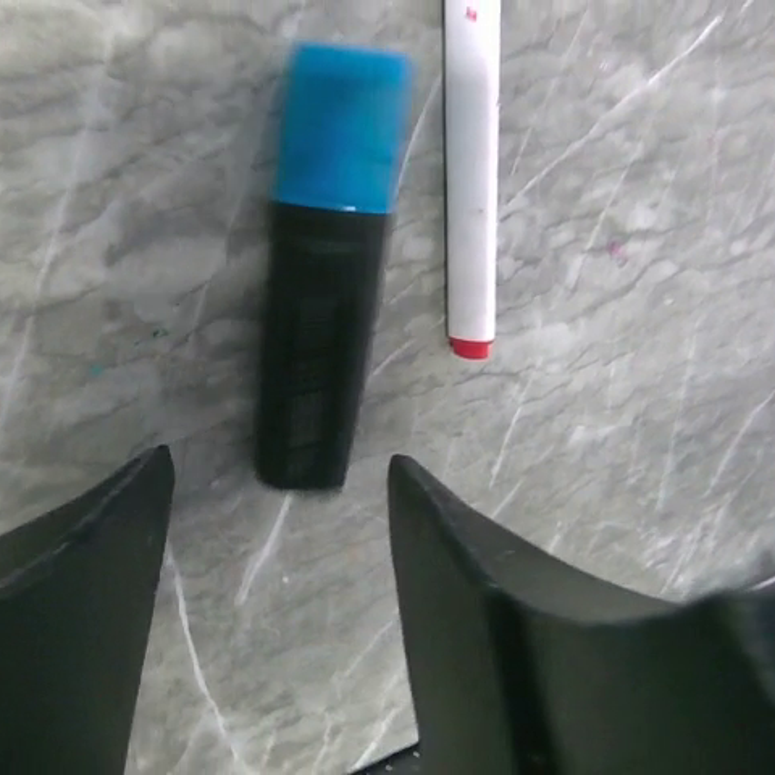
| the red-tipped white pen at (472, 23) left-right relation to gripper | right |
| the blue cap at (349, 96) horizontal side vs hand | right |
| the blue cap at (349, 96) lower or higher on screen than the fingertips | higher |
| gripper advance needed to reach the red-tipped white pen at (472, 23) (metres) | 0.075 |
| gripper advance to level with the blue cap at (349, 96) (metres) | 0.049 |
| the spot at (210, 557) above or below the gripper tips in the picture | below |
